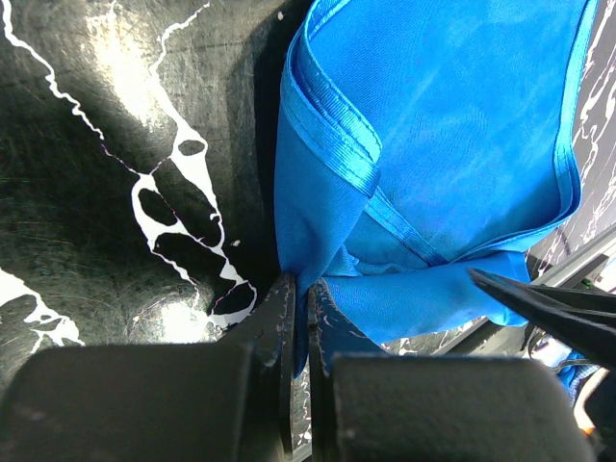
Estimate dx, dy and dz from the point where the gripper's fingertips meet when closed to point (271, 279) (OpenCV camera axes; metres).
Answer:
(-0.013, -0.001, 0.000)

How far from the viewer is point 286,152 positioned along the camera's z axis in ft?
0.38

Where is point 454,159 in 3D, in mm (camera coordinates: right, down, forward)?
(72, -37, 184)

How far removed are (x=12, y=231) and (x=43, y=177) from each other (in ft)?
0.05

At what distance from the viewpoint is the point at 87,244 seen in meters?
0.10

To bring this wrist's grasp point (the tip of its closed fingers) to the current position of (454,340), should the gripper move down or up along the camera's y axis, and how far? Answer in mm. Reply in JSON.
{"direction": "down", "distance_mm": 71}

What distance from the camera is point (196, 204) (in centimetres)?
11.4

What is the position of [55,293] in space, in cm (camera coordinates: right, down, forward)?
(-6.9, 1.6, 10.0)

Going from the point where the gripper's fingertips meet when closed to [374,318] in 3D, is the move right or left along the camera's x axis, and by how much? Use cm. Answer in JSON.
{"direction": "right", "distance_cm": 3.1}

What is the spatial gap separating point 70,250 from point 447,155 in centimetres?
15.8

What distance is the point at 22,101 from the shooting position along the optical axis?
0.257 ft

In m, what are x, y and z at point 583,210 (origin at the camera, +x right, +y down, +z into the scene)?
(0.278, -0.024, 0.376)

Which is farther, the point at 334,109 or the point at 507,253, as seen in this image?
the point at 507,253

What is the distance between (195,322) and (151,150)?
6.5 centimetres

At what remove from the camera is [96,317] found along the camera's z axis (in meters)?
0.11

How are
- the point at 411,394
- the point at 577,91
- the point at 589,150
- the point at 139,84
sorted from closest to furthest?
1. the point at 411,394
2. the point at 139,84
3. the point at 577,91
4. the point at 589,150

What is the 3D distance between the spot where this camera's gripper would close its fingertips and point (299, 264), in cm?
1.5

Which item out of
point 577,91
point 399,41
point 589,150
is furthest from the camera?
point 589,150

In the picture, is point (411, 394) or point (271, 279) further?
point (271, 279)

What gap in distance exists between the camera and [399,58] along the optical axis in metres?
0.14

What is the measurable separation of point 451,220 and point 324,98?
4.99 inches

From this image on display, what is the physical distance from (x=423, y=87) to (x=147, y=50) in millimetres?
106

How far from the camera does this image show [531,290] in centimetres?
17.8

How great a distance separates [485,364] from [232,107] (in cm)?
9.5

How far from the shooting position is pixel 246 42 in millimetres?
101

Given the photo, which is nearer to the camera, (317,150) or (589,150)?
(317,150)

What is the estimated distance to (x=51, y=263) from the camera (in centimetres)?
9.6
